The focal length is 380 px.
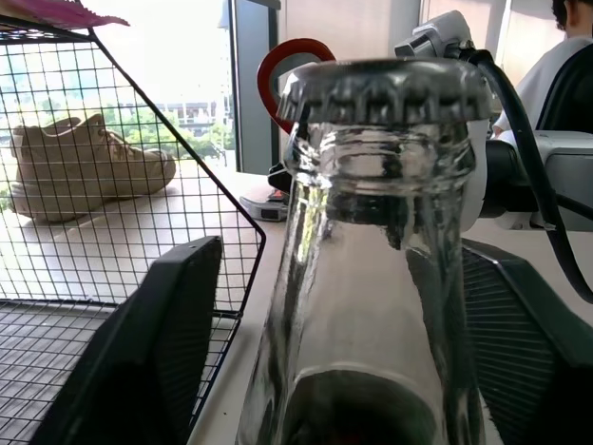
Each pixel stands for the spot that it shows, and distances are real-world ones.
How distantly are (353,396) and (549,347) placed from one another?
35mm

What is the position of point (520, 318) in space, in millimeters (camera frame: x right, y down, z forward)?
(40, 17, 66)

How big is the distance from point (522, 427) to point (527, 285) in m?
0.025

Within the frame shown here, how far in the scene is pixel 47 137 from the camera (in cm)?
47.8

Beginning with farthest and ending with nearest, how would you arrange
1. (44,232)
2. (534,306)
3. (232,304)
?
(44,232), (232,304), (534,306)

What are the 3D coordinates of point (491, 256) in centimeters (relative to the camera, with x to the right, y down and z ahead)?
(4.0, 0.7, 7.7)

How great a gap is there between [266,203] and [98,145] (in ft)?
0.811

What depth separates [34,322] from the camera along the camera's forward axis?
27.8cm

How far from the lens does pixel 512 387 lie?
6.7cm

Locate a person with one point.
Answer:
(563,50)

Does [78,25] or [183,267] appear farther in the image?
[78,25]

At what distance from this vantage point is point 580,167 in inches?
7.70

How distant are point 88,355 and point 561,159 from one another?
227 millimetres

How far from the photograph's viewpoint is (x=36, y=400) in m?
0.213

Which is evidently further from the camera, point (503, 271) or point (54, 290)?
point (54, 290)

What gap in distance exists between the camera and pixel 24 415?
204 millimetres

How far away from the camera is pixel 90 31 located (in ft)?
0.716

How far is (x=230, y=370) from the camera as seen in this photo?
9.28 inches
